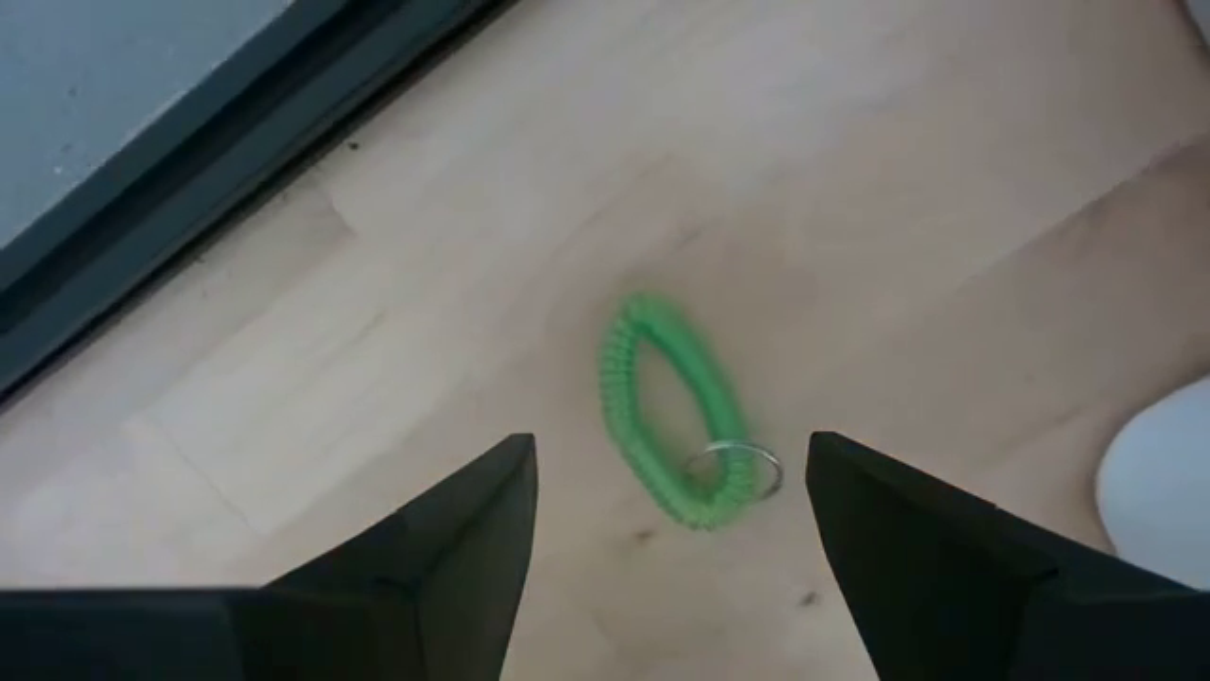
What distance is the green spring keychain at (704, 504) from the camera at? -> Approx. 14.7 cm.
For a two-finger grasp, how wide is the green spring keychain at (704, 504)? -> Approx. 3.0 cm.
